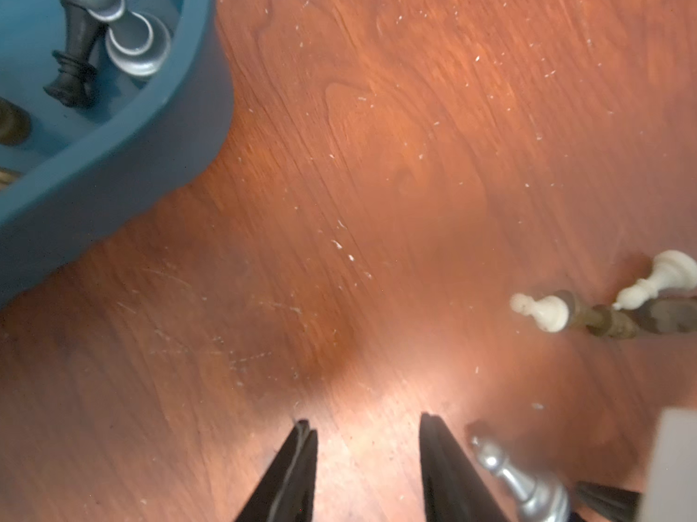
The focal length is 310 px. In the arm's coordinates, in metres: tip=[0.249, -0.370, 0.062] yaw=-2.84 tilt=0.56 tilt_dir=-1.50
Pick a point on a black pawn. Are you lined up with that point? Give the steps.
Black pawn: at (68, 88)
Spot straight below the gripper: (357, 370)
Error right in the image ≈ -0.115 m
Error up in the image ≈ 0.110 m
Image right, in the arm's axes = (cos(yaw), sin(yaw)) = (cos(-2.84), sin(-2.84)) = (-0.955, -0.297)
Image up, in the arm's axes = (-sin(yaw), cos(yaw)) = (0.297, -0.955)
Move = error right × image right + error up × image up = -0.115 × (-0.955, -0.297) + 0.110 × (0.297, -0.955) = (0.142, -0.071) m
Goal = tip + move = (0.249, -0.370) + (0.142, -0.071) = (0.391, -0.441) m
Length of the move = √(0.142² + (-0.071)²) = 0.159 m
Lined up (within 0.02 m)? 0.159 ≥ 0.02, so no
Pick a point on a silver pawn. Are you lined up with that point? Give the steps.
Silver pawn: at (137, 39)
Spot straight below the gripper: (357, 370)
Error right in the image ≈ -0.086 m
Error up in the image ≈ 0.126 m
Image right, in the arm's axes = (cos(yaw), sin(yaw)) = (cos(-2.84), sin(-2.84)) = (-0.955, -0.297)
Image up, in the arm's axes = (-sin(yaw), cos(yaw)) = (0.297, -0.955)
Move = error right × image right + error up × image up = -0.086 × (-0.955, -0.297) + 0.126 × (0.297, -0.955) = (0.120, -0.095) m
Goal = tip + move = (0.249, -0.370) + (0.120, -0.095) = (0.369, -0.465) m
Length of the move = √(0.120² + (-0.095)²) = 0.153 m
Lined up (within 0.02 m)? 0.153 ≥ 0.02, so no
